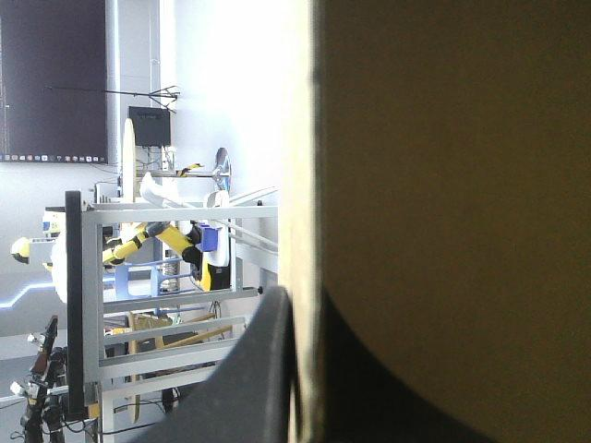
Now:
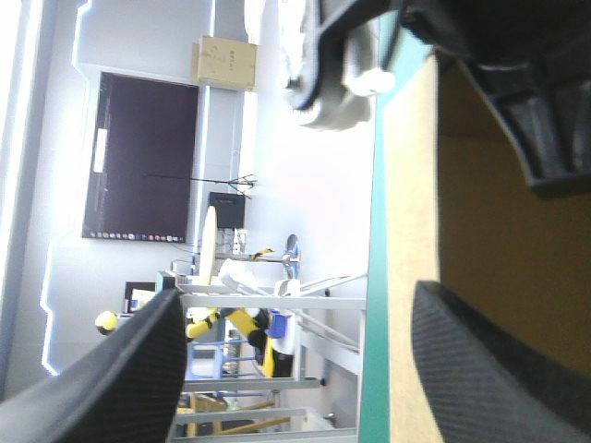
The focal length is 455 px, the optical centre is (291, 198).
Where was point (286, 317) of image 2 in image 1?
[217, 230]
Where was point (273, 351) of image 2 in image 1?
[209, 265]
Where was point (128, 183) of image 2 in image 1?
[33, 98]
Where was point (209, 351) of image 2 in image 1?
[145, 271]
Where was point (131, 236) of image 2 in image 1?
[45, 158]
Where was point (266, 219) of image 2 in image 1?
[194, 133]
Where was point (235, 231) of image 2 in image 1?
[162, 149]
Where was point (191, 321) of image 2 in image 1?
[119, 242]
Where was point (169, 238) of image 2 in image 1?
[89, 159]
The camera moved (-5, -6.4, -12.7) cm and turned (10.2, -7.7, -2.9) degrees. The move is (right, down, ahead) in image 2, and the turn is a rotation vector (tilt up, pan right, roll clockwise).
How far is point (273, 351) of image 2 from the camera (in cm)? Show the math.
Match in image 1: (209, 265)
Lens distortion: small
Corrected for the turn = (209, 265) rotated by (-10.2, 7.7, 2.9) degrees = (264, 346)
Shift in x = 264 - 273 = -9 px, too small to triangulate
Depth ~ 267.7 cm
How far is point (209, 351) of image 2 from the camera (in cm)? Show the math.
Match in image 1: (145, 271)
Lens distortion: small
Corrected for the turn = (145, 271) rotated by (-10.2, 7.7, 2.9) degrees = (200, 347)
Shift in x = 200 - 209 = -9 px, too small to triangulate
Depth ~ 349.5 cm
